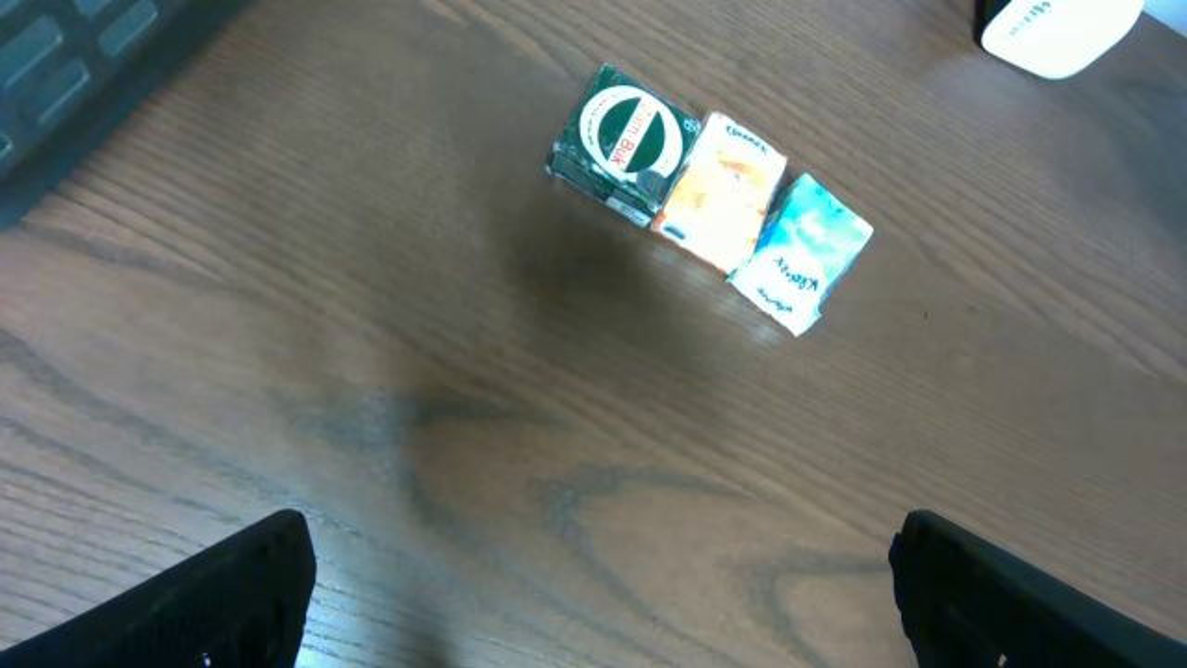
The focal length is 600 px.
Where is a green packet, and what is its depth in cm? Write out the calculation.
Location: (624, 141)
Edge pixels: (574, 115), (675, 174)
Apparent span = √((675 - 574)² + (174 - 115)²) = 117 px
Actual span ≈ 5.9 cm
Depth = focal length · actual span / apparent span = 600 · 5.9 / 117 = 30.3 cm
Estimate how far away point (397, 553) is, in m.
0.253
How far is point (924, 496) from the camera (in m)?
0.339
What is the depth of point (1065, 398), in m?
0.390
